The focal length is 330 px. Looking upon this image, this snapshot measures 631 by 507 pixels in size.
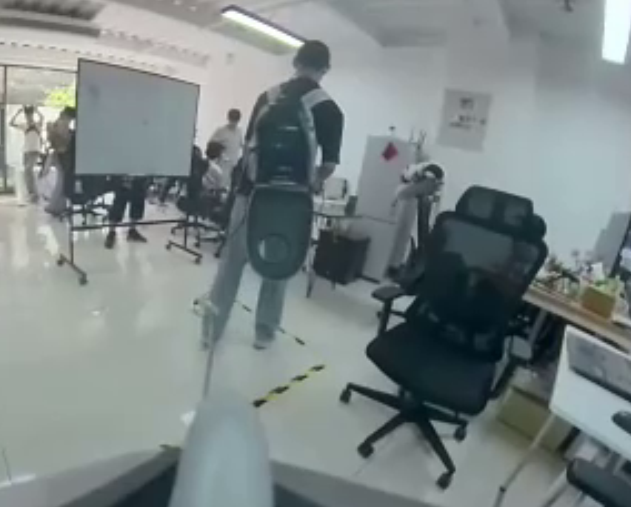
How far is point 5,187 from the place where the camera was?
4505 millimetres

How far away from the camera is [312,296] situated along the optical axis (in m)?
3.006

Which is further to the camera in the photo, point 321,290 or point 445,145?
point 445,145

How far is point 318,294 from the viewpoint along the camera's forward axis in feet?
10.201

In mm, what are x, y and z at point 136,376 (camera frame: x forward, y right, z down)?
(1388, -838, 603)

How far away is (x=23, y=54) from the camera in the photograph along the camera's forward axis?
408.3 centimetres

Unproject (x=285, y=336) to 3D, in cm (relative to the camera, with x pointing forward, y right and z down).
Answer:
(220.7, -18.2, 55.0)

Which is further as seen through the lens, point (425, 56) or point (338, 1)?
point (425, 56)

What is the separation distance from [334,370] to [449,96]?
3136mm

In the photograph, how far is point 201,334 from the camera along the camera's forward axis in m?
1.938

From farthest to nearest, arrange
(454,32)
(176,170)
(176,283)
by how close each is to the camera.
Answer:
(454,32) > (176,170) > (176,283)

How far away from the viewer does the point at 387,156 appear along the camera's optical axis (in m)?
3.614

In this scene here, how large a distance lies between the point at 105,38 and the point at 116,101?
11.269 ft

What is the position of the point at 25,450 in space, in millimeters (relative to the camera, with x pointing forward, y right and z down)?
(773, -996, 723)

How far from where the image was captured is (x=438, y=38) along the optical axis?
3.630 metres

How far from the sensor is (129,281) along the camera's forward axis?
241.1cm

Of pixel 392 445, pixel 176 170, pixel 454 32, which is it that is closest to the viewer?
pixel 392 445

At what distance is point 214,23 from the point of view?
3908 mm

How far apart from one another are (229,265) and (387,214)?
225.0cm

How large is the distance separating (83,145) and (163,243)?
161.8cm

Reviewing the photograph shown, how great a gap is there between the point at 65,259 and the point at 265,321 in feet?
6.290

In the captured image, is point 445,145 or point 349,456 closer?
point 349,456

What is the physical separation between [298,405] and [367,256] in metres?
2.436
